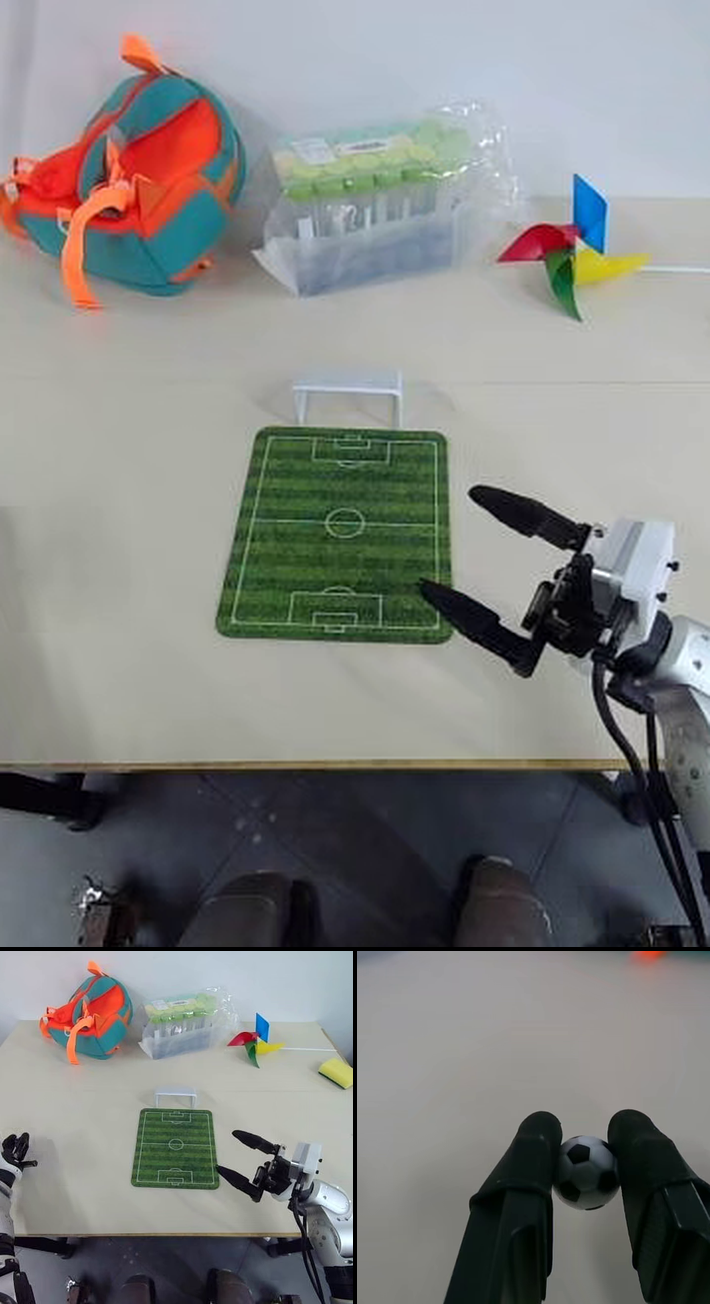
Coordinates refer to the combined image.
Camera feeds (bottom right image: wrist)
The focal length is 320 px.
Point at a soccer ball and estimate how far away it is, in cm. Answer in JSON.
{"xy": [586, 1170], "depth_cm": 8.2}
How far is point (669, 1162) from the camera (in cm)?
6.7
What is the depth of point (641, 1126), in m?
0.081
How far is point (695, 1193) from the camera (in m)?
0.061
